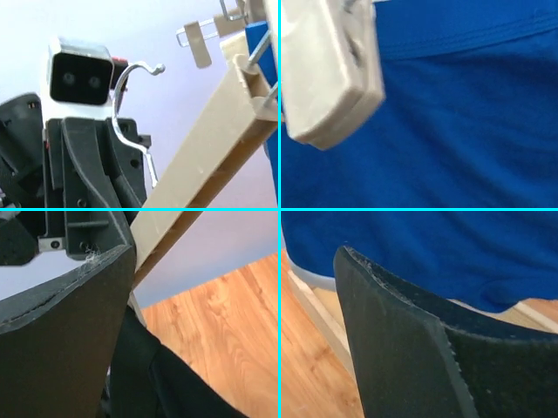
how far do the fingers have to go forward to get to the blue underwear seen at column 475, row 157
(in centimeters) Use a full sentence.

The along-axis distance from the fingertips to the blue underwear seen at column 475, row 157 works out to 8.1 cm.

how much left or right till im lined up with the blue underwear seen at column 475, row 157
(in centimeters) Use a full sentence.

The off-center distance of the blue underwear seen at column 475, row 157 from the gripper centerline is 13.7 cm to the right.

